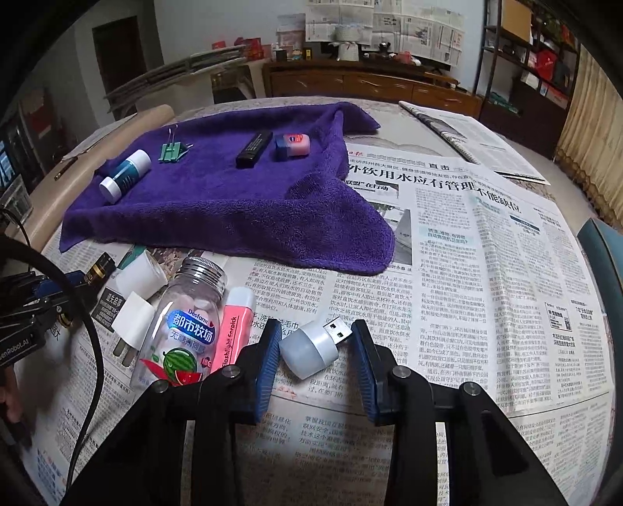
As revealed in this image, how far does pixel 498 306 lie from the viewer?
126 millimetres

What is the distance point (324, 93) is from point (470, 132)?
68.49 inches

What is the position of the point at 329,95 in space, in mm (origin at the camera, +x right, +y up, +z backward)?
(112, 1387, -1594)

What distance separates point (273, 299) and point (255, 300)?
0.011m

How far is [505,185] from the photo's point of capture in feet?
0.694

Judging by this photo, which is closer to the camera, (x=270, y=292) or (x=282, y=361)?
(x=282, y=361)

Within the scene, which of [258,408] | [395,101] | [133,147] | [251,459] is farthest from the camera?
[395,101]

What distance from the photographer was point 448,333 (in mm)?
122

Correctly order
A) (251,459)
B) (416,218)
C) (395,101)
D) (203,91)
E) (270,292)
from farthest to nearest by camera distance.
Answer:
(395,101) > (203,91) > (416,218) > (270,292) > (251,459)

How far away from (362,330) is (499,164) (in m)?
0.325

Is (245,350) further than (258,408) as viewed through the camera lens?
Yes

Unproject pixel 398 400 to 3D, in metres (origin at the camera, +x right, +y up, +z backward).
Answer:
(0.026, -0.042, -0.063)

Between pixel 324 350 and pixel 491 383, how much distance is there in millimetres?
104

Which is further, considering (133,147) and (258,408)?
(133,147)

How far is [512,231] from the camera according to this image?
0.551 ft

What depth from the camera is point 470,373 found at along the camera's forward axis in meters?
0.106

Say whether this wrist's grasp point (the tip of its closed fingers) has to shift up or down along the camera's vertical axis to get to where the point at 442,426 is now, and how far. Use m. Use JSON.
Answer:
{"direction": "down", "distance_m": 0.047}

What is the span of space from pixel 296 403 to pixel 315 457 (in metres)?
0.030

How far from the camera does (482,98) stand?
4.126 ft

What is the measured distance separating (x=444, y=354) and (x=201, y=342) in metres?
0.130

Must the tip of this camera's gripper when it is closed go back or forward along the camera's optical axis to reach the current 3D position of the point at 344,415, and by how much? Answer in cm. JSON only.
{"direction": "back", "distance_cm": 2.9}

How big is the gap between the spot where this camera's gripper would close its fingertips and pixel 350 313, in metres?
0.021

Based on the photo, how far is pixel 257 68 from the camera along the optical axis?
1426 mm

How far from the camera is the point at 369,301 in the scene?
137mm

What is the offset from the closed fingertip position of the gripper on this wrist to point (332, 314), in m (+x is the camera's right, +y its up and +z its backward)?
(0.008, 0.009, -0.005)

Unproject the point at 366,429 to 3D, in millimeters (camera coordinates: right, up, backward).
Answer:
(25, -79, -95)

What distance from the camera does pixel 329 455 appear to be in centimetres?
8.8
